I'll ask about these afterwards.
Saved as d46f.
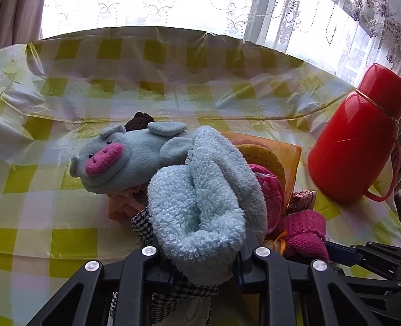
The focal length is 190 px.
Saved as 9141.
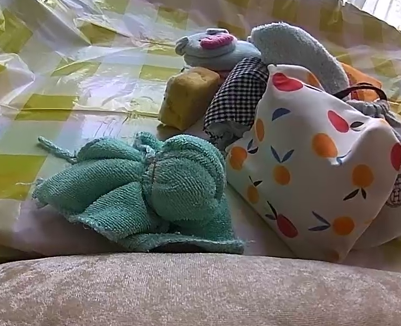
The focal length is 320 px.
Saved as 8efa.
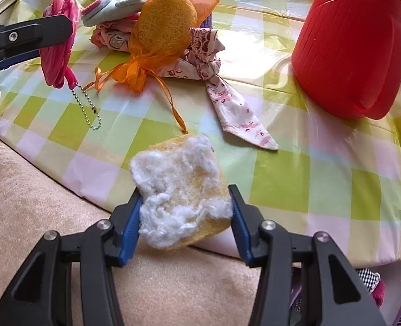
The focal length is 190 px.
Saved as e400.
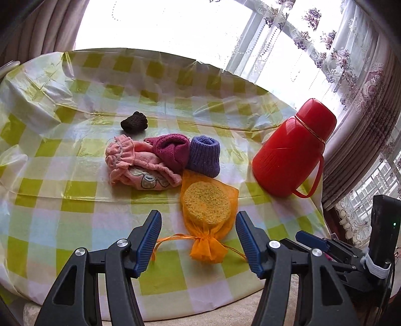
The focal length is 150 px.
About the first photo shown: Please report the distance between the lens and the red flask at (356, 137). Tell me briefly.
The red flask at (356, 137) sits about 206 millimetres away.
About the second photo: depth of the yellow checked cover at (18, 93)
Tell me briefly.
Looks like 322 millimetres.
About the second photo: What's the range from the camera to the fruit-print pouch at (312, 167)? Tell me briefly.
It's about 182 millimetres away.
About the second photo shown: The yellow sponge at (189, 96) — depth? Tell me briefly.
Approximately 284 millimetres.
